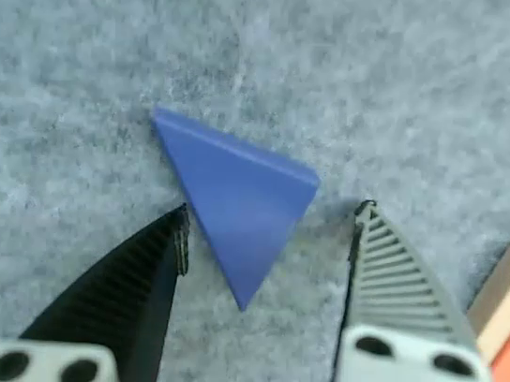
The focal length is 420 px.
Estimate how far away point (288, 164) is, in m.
0.11
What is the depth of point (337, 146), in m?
0.11
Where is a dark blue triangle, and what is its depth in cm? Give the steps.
Pixel: (249, 194)
Opposite edges: (194, 211), (297, 163)
Apparent span = √((297 − 194)² + (211 − 163)²) = 114 px
True span ≈ 3.0 cm
Distance from the camera = focal length × true span ÷ apparent span = 420 × 3.0 ÷ 114 = 11.1 cm
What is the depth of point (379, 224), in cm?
11.0
